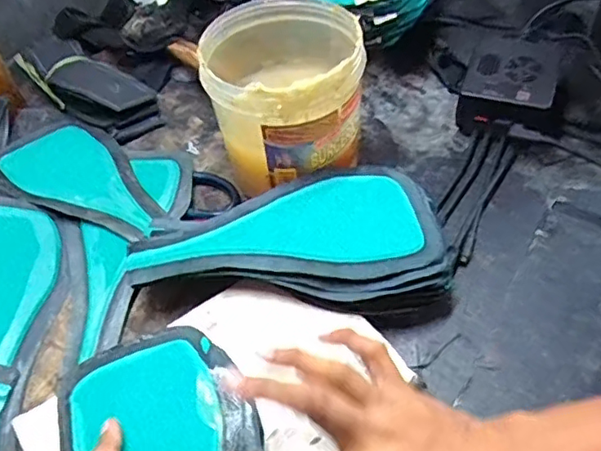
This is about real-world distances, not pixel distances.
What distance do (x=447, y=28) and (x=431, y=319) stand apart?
0.327 m

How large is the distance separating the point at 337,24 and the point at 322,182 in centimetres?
12.3

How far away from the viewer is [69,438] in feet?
1.127

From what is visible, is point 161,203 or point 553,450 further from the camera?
point 161,203

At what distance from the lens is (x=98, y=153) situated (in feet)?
1.759

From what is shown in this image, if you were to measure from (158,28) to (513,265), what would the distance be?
43.0cm

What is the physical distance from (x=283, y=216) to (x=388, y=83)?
0.771 feet

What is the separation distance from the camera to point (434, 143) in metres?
0.531

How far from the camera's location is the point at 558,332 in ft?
1.319

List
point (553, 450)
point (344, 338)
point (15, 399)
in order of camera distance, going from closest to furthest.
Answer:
point (553, 450), point (344, 338), point (15, 399)

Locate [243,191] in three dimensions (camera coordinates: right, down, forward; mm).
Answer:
(-49, -29, 513)

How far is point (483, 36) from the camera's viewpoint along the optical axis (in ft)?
1.961

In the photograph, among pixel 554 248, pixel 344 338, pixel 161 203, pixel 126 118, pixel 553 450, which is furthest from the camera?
pixel 126 118

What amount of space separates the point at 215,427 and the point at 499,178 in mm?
304

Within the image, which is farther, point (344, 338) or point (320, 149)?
point (320, 149)

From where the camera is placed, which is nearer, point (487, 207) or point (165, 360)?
point (165, 360)

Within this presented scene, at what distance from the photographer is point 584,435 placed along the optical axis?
1.014 ft

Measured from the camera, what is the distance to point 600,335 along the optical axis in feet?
1.319

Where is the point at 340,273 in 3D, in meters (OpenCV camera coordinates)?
(0.026, 0.032, 0.392)

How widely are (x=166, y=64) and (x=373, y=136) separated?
0.765ft

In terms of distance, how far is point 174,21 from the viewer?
24.85 inches

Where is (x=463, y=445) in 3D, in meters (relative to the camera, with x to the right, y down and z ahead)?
(0.085, 0.115, 0.308)

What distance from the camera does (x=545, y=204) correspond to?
0.479 m
